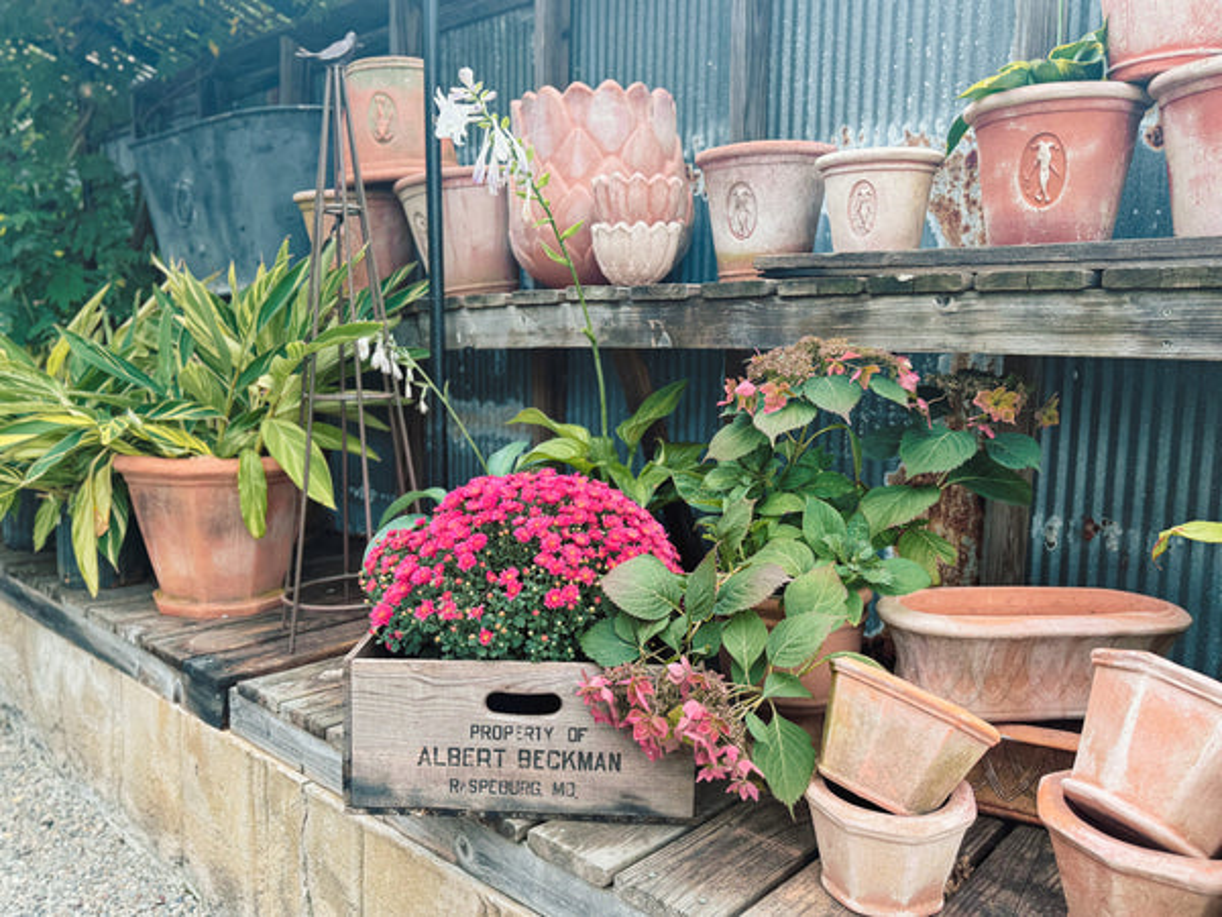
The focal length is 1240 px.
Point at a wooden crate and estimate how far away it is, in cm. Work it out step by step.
Pixel: (495, 742)
Edges: (345, 714), (691, 783)
Span in pixels = sqrt((691 - 345)^2 + (783 - 714)^2) = 353 px
True span ≈ 47.2 cm
Distance = focal length * true span / span in pixels = 1240 * 47.2 / 353 = 165.8 cm
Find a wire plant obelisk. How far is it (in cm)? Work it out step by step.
Pixel: (345, 357)
Edges: (339, 608), (351, 33)
Span in pixels = sqrt((351 - 339)^2 + (608 - 33)^2) = 575 px
True span ≈ 117.6 cm
Distance = focal length * true span / span in pixels = 1240 * 117.6 / 575 = 253.6 cm
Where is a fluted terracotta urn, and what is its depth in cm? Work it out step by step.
Pixel: (585, 155)
Edges: (526, 272), (632, 84)
Span in pixels = sqrt((632 - 526)^2 + (272 - 84)^2) = 216 px
True span ≈ 38.5 cm
Distance = focal length * true span / span in pixels = 1240 * 38.5 / 216 = 221.0 cm
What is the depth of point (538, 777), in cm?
165.9
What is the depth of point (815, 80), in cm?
223.3
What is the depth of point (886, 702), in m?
1.464
